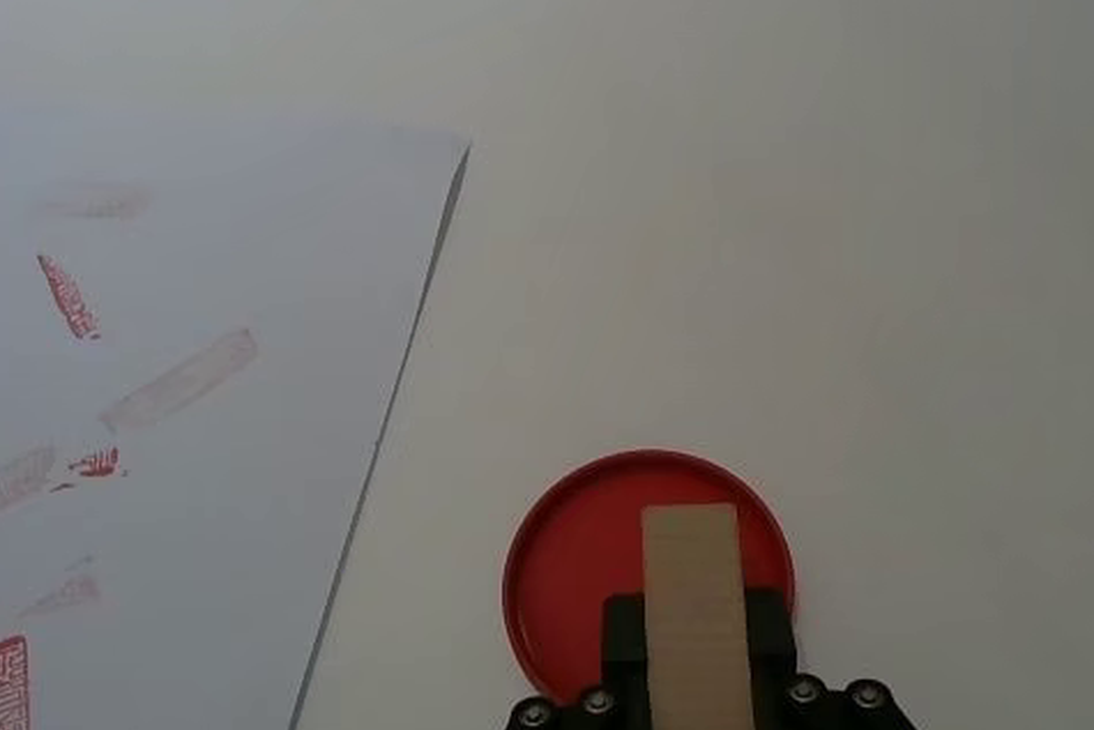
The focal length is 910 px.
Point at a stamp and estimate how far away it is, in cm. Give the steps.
Pixel: (692, 581)
Opposite edges: (645, 653), (746, 649)
Size in the image = sqrt((746 - 645)^2 + (653 - 649)^2) = 101 px
Real size ≈ 1.8 cm
Depth = focal length * real size / size in the image = 910 * 1.8 / 101 = 16.2 cm
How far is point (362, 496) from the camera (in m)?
0.224
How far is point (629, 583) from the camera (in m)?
0.206
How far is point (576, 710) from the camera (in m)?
0.148
